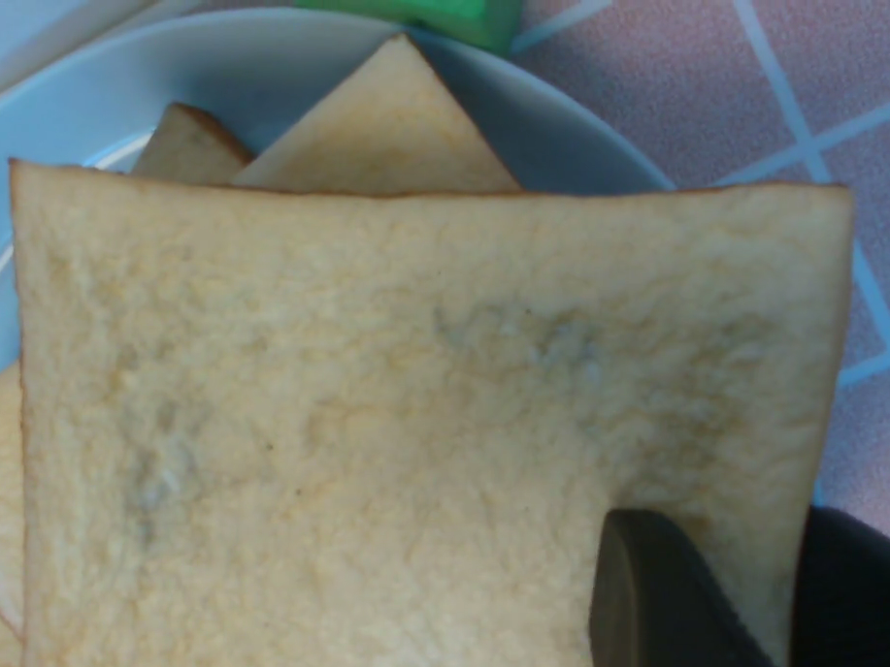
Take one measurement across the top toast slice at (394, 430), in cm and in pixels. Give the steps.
Physical size ≈ 10.5 cm
Edge pixels: (22, 430), (825, 430)
Apparent size = 825 − 22 = 803 px
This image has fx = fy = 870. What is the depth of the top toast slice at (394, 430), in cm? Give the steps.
Depth = focal length × physical size ÷ apparent size = 870 × 10.5 ÷ 803 = 11.4 cm
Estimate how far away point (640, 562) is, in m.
0.100
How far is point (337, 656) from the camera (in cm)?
11.3
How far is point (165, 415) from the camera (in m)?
0.117
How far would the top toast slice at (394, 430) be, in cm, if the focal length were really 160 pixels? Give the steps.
Depth = focal length × physical size ÷ apparent size = 160 × 10.5 ÷ 803 = 2.1 cm
